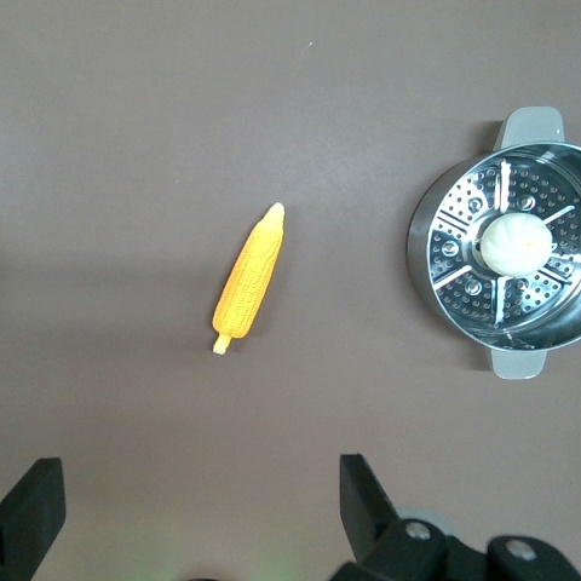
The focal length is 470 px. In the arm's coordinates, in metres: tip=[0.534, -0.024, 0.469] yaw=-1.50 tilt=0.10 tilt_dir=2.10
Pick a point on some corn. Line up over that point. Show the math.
Corn: pixel (246, 285)
Where the gripper would land: (253, 285)
Offset right in the image ≈ -0.008 m
Offset up in the image ≈ 0.001 m
Image right, in the arm's axes = (cos(yaw), sin(yaw)) = (cos(-1.50), sin(-1.50)) = (0.071, -0.997)
Image up, in the arm's axes = (-sin(yaw), cos(yaw)) = (0.997, 0.071)
Move = offset right × image right + offset up × image up = -0.008 × (0.071, -0.997) + 0.001 × (0.997, 0.071) = (0.000, 0.008) m
Target = tip + move = (0.534, -0.024) + (0.000, 0.008) = (0.534, -0.016) m
Distance to move = √(0.000² + 0.008²) = 0.008 m
Lined up before moving (within 0.02 m)? 0.008 < 0.02, so yes
